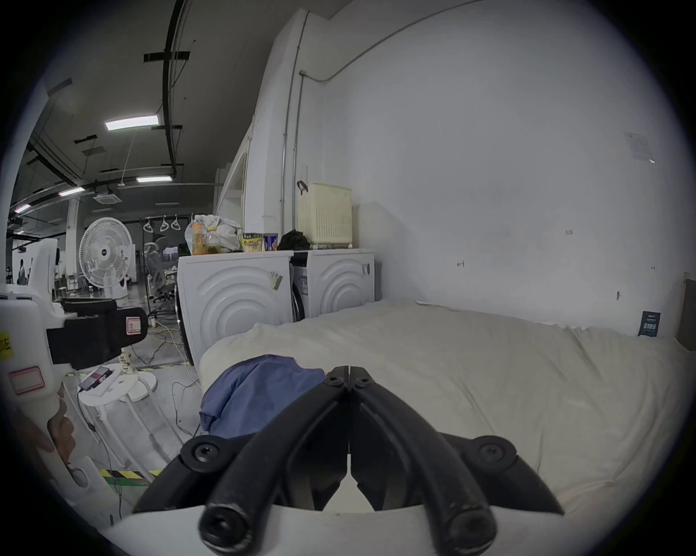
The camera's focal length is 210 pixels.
Point (x=393, y=200) lies at roughly 4.7 ft from the camera.
From the lens, point (x=479, y=264) is about 3.3 ft away.
Relative to the camera, point (x=326, y=185) sits at a depth of 4.7 ft.
From the look of it, point (x=505, y=303) is 3.0 ft from the camera.
Of the two, point (x=277, y=158) and point (x=380, y=163), the one nearest the camera is point (x=380, y=163).
distance from point (x=393, y=200) to point (x=479, y=264) is roughly 2.5 ft
